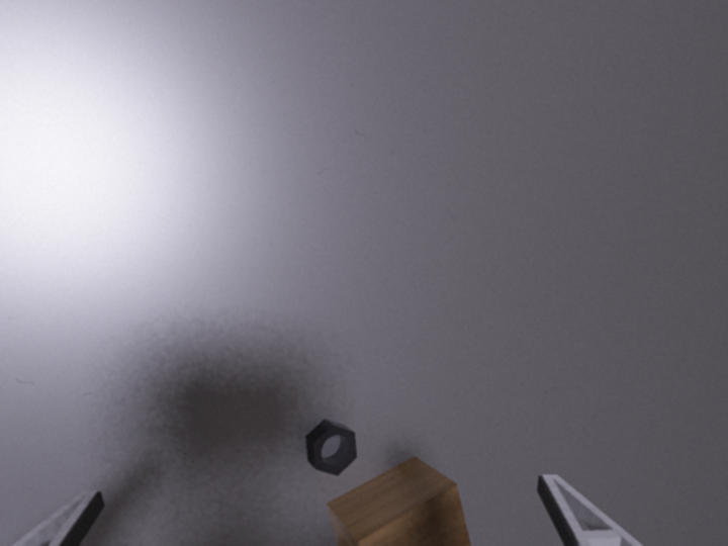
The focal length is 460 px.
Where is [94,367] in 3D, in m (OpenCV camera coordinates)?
(-0.097, 0.034, 0.165)

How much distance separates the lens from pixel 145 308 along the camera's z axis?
6.79 inches

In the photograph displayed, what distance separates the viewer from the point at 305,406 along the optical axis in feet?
0.658

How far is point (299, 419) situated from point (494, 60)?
8.20 inches

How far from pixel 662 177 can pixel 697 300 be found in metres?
0.094

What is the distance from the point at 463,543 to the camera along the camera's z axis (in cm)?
19.8

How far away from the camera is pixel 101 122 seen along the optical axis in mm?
166

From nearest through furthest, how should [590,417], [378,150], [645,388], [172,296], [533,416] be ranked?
[172,296], [378,150], [533,416], [590,417], [645,388]

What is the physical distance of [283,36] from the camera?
196 mm

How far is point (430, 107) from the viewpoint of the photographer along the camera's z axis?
22.9 centimetres

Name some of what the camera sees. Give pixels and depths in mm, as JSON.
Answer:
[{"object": "nut", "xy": [340, 455], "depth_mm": 202}, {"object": "block", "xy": [401, 510], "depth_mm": 187}]

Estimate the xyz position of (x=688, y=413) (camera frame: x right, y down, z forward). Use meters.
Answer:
(0.229, 0.099, 0.326)

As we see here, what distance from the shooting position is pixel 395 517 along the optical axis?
7.24 inches

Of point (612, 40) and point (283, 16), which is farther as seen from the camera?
point (612, 40)

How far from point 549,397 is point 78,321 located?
0.781ft

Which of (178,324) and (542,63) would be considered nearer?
(178,324)

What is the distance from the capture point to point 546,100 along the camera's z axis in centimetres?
26.4

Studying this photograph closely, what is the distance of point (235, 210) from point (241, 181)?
0.012 meters
